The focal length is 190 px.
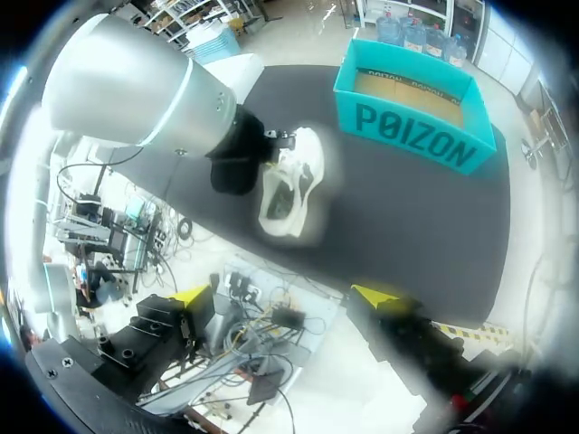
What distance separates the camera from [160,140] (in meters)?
0.132

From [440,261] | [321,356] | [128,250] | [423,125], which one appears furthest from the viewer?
[128,250]

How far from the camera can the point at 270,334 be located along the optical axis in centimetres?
104.6

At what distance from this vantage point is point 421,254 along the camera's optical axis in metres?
0.357

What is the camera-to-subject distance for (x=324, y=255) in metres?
0.436

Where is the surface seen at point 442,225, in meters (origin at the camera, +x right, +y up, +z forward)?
(0.389, -0.015, 0.346)

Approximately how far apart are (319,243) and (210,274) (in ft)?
4.089

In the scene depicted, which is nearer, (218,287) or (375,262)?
(375,262)

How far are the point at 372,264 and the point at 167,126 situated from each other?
44.1 cm

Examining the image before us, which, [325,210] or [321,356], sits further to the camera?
[321,356]

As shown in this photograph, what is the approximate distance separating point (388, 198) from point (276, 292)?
916 millimetres

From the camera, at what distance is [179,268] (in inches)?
61.00

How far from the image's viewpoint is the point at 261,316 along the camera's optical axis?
1.096 m

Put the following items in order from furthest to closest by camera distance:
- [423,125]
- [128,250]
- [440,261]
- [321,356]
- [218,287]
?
[128,250], [218,287], [321,356], [440,261], [423,125]

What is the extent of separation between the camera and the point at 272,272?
3.812ft

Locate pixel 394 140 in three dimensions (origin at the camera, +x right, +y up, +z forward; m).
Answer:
(0.283, 0.200, 0.395)

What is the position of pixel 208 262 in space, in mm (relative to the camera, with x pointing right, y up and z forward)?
(-608, -351, 1443)

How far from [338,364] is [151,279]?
6.505ft

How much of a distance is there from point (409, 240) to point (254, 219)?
39.8cm

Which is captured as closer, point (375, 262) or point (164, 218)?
point (375, 262)

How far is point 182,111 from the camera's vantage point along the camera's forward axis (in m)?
0.120

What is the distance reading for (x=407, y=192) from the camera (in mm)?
390

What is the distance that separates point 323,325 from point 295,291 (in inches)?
11.01
